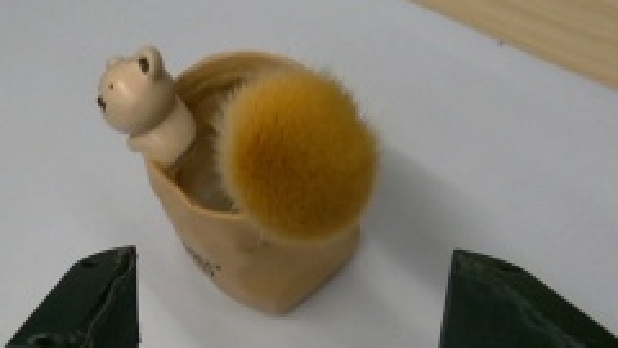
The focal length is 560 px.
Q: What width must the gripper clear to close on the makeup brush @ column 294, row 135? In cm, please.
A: 3 cm.
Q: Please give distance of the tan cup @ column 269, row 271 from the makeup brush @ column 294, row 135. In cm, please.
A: 12 cm.
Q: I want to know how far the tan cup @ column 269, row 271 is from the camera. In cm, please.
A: 21 cm.
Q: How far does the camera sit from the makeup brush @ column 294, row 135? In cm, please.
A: 10 cm.
